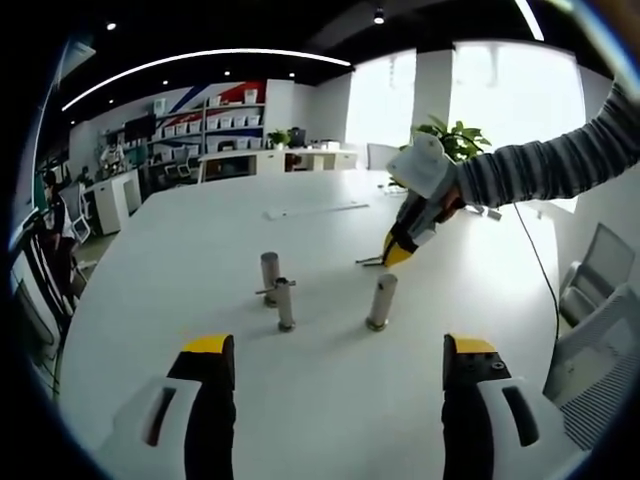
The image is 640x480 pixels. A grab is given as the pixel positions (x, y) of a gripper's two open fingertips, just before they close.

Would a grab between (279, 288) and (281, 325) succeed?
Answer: Yes

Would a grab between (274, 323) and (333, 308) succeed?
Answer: No

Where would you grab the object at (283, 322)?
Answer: [[249, 312], [304, 297]]

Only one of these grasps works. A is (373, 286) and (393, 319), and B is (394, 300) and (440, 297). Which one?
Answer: A

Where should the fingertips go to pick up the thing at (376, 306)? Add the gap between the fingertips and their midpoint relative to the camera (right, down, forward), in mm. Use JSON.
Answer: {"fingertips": [[353, 303], [407, 300]], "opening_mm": 60, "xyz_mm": [49, 59, 209]}

